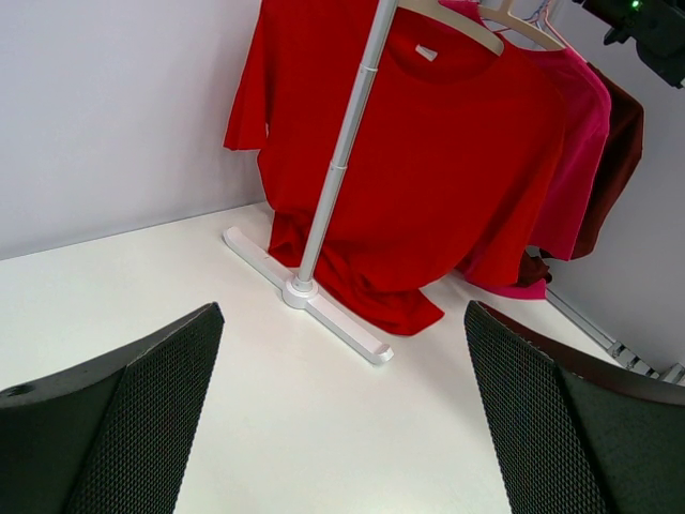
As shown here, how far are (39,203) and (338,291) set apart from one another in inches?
19.16

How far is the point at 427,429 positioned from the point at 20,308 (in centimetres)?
60.0

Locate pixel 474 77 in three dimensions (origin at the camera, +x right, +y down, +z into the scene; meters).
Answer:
(0.158, -0.225, 0.511)

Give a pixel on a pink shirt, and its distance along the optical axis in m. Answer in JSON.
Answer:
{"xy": [578, 139], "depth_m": 0.588}

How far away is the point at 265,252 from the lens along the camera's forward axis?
0.750 meters

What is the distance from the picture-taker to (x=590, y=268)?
0.851 meters

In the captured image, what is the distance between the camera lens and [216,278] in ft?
2.301

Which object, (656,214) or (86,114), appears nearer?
(86,114)

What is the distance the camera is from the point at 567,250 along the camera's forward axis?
664mm

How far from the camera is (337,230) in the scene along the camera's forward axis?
0.740 metres

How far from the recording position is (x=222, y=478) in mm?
487

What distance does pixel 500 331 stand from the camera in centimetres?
11.6

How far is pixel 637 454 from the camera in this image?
62mm

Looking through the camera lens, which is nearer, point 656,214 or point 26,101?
point 26,101

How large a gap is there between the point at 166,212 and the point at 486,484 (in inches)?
26.91

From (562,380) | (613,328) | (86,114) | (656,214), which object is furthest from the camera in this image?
(613,328)

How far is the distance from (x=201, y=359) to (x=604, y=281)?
90.7 cm

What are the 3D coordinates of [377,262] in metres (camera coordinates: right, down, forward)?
(0.054, 0.004, 0.727)
